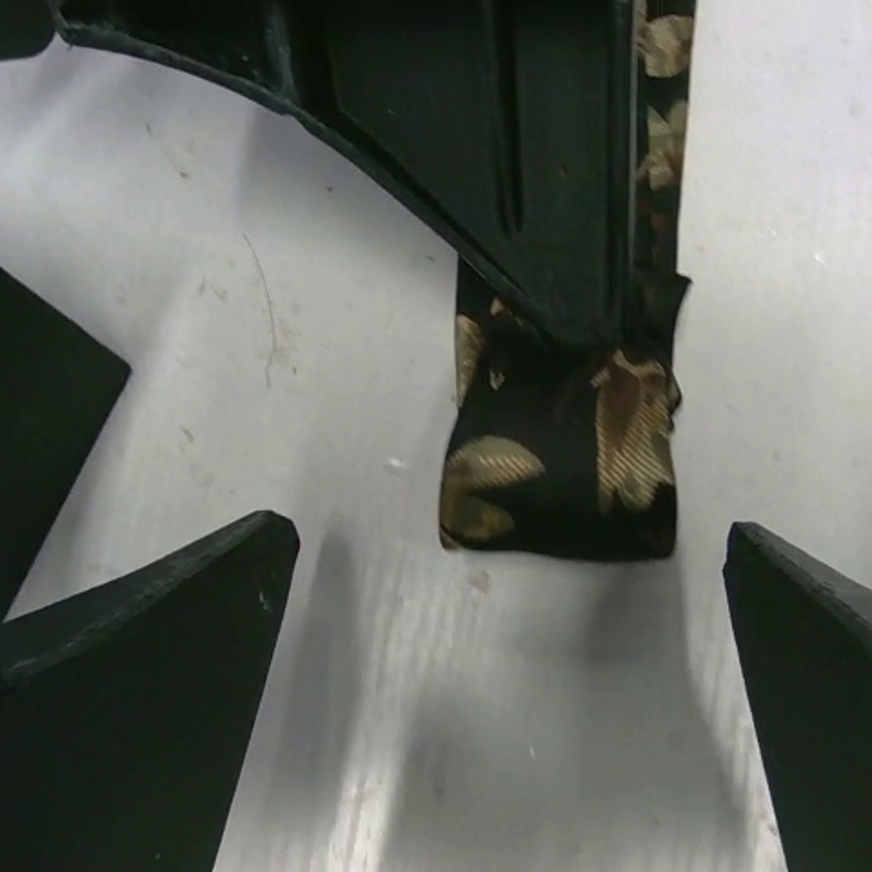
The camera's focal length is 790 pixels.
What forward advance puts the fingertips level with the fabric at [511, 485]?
0.8 centimetres
